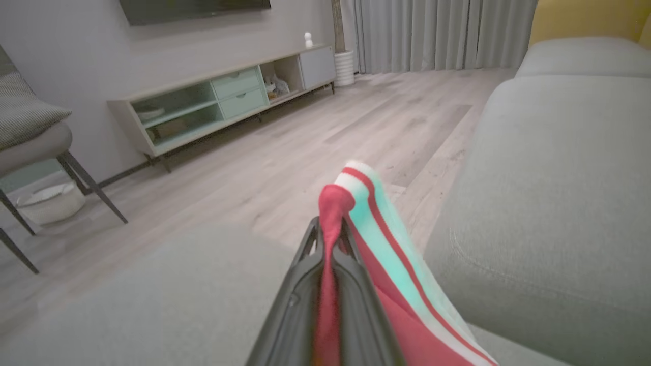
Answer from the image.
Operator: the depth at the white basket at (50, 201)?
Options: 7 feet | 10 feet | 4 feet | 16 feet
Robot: 4 feet
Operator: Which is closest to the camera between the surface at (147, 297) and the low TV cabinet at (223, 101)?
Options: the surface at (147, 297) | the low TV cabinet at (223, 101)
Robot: the surface at (147, 297)
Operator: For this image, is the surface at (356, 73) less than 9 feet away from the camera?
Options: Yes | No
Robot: No
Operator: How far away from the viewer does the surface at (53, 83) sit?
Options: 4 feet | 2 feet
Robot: 4 feet
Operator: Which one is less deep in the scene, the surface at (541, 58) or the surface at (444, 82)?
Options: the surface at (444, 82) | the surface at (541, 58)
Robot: the surface at (541, 58)
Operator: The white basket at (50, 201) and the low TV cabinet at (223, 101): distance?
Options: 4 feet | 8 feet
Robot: 4 feet
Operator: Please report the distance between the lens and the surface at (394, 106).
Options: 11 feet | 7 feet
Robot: 7 feet
